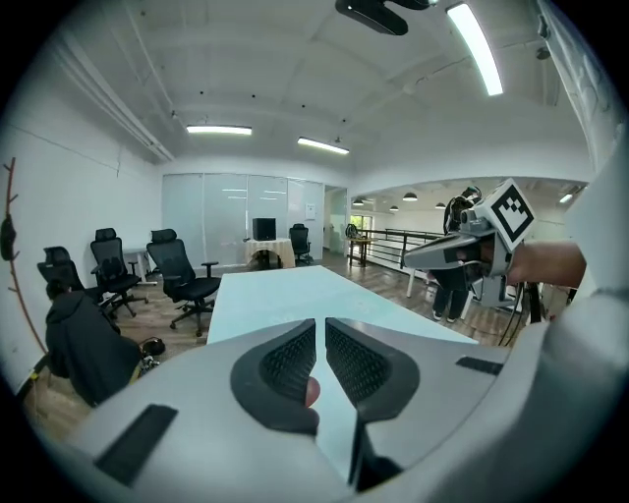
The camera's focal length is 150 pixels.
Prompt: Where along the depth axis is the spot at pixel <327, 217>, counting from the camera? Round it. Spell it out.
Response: five hundred thirty-three centimetres

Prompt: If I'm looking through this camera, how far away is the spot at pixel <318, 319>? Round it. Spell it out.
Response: fifty-six centimetres

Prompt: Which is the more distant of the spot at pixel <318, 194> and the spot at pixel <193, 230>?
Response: the spot at pixel <318, 194>

